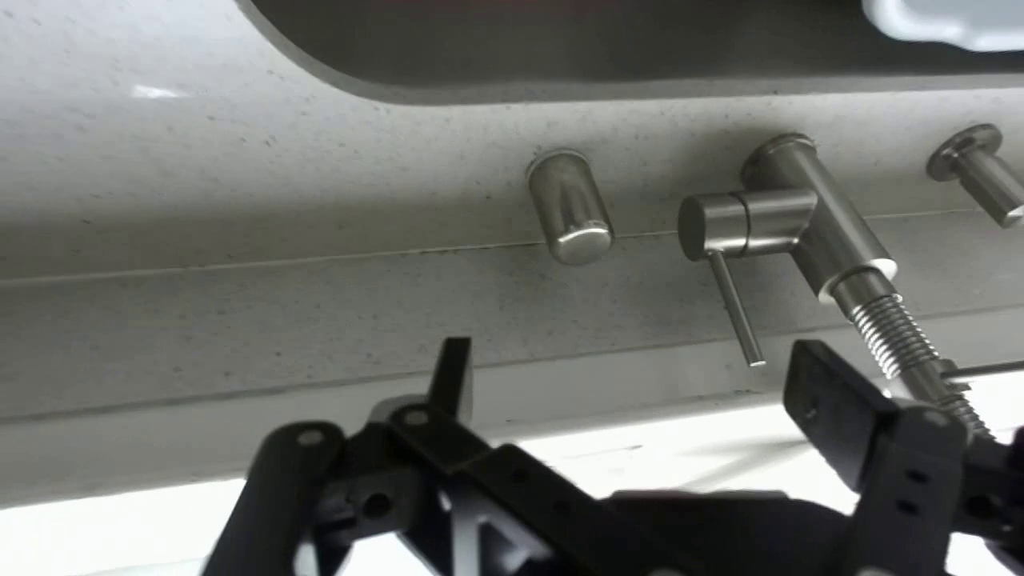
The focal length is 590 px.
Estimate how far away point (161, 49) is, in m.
0.289
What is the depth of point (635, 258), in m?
0.452
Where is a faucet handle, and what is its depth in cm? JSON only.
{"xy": [735, 308], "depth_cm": 35.6}
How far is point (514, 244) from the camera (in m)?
0.450
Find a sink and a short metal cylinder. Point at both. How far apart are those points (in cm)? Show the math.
Sink: pixel (496, 55), depth ≈ 37.8 cm
Short metal cylinder: pixel (570, 210), depth ≈ 36.3 cm
Offset in the image plane ≈ 11.2 cm
Depth offset = 37.8 - 36.3 = 1.5 cm
Distance = √(offset in the image plane² + depth offset²) = √(11.2² + 1.5²) = 11.3 cm
